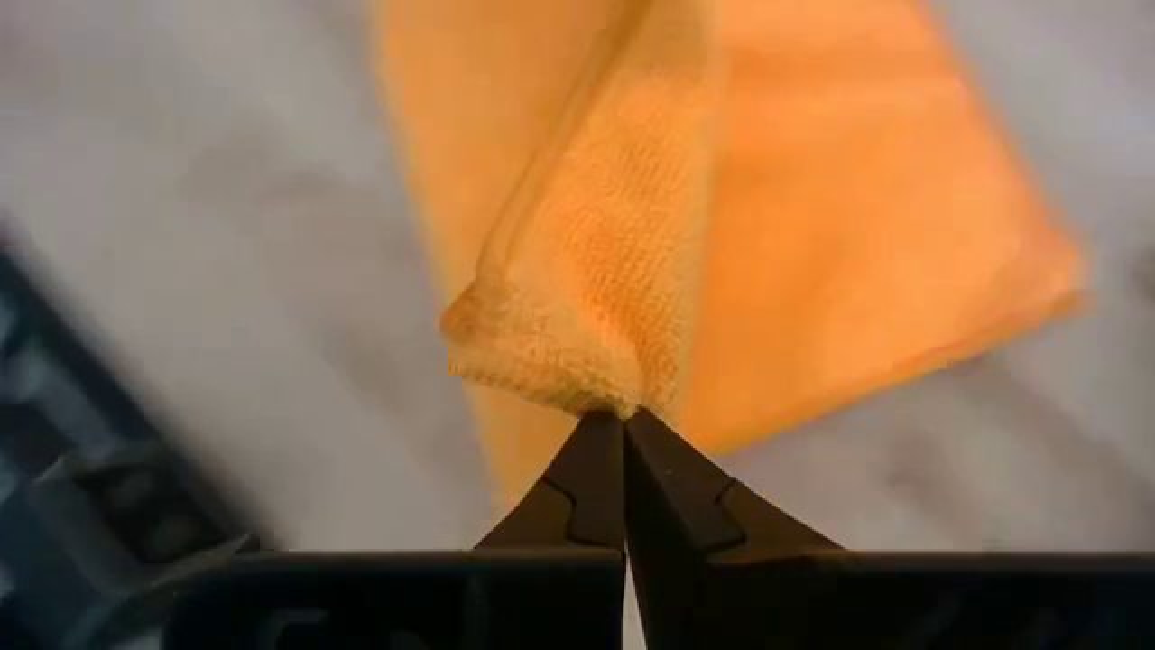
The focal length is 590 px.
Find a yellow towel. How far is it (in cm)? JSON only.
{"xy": [740, 232], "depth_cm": 18.2}
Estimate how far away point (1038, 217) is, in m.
0.172
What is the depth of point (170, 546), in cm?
15.9
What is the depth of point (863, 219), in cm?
17.9
